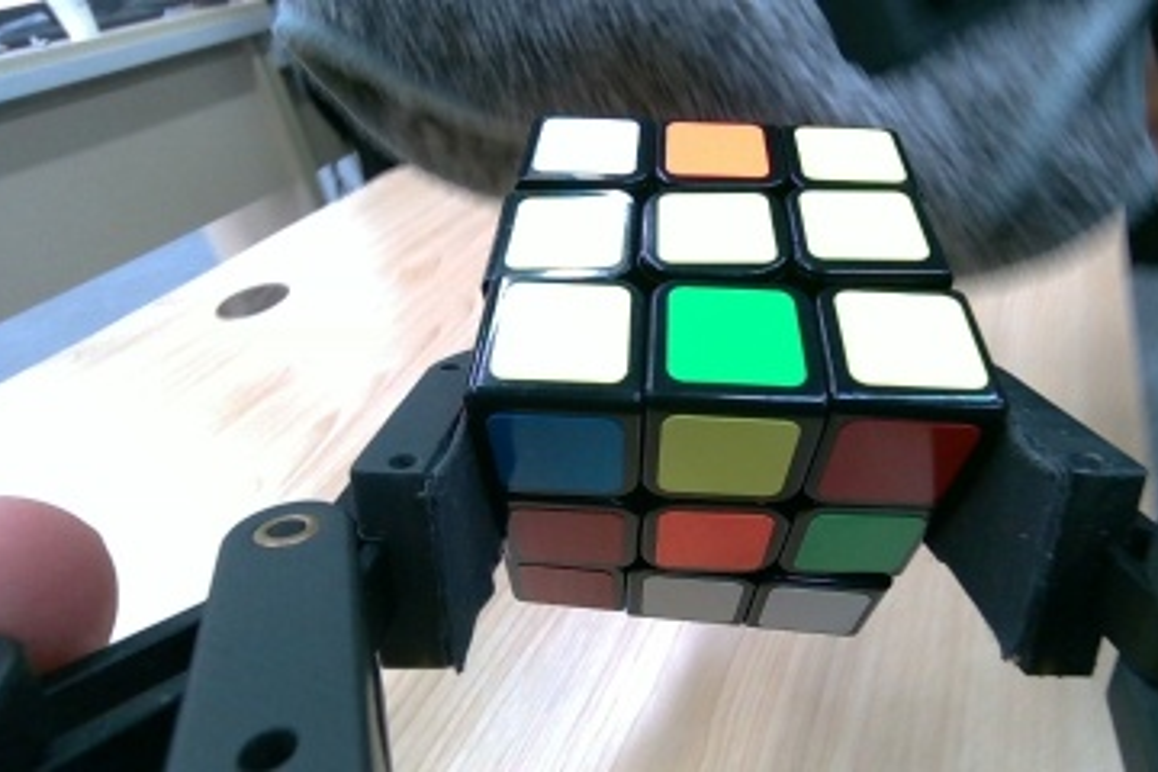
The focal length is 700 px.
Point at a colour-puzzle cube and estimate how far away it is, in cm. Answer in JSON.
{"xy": [735, 403], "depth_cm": 7.8}
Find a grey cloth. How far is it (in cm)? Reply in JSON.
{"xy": [1014, 110], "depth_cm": 13.9}
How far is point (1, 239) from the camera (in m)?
1.252
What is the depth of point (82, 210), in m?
1.360
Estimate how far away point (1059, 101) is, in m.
0.138
